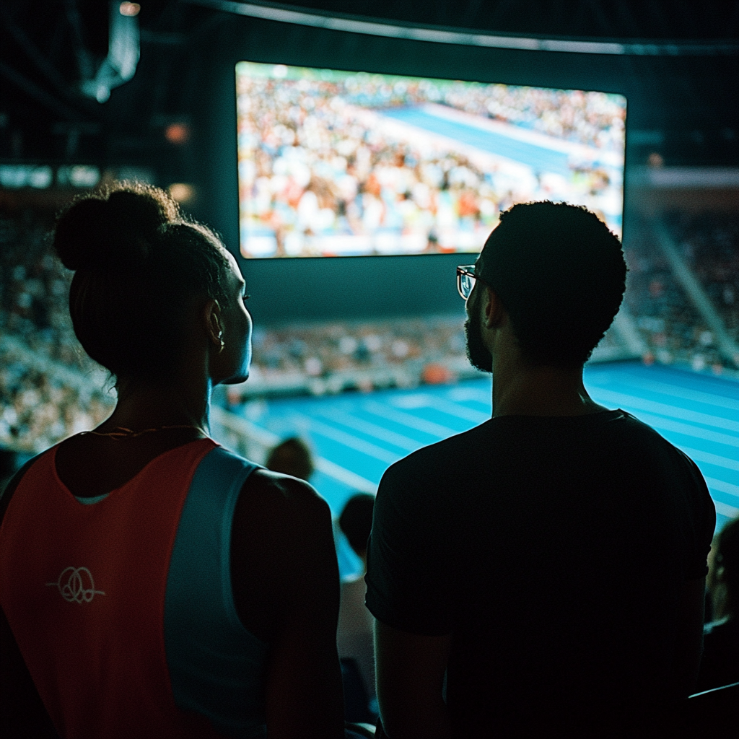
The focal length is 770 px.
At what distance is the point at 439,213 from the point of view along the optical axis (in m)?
7.25

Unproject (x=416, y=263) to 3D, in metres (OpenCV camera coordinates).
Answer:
(0.49, -1.12, 8.06)

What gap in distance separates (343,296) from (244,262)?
1401 millimetres

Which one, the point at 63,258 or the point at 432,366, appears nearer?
the point at 63,258

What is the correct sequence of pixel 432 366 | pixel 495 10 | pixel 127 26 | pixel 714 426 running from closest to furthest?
pixel 127 26 < pixel 495 10 < pixel 714 426 < pixel 432 366

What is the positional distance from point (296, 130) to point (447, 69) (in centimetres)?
158

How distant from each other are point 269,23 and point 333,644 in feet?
26.4

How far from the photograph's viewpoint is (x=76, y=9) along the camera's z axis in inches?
167

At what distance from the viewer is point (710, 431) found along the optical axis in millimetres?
9398

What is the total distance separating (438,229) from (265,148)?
5.82 feet

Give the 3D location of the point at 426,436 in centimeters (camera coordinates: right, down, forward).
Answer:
(72, 85, 975)

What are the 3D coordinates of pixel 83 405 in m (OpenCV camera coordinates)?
(-3.61, 0.45, 9.66)

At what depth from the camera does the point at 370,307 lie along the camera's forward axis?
7.96 meters

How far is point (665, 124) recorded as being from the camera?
1242 centimetres

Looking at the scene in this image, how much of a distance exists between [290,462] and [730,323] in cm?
1329

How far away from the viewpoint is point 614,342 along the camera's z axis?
1484 centimetres

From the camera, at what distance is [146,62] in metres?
10.5

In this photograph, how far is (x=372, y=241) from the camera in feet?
23.3

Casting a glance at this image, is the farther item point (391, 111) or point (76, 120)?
point (76, 120)

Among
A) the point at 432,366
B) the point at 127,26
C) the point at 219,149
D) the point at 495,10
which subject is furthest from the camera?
the point at 432,366

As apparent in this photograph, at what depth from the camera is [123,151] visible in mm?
10852

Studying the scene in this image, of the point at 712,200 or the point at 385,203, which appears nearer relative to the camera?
the point at 385,203

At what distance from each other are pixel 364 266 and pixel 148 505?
7319mm
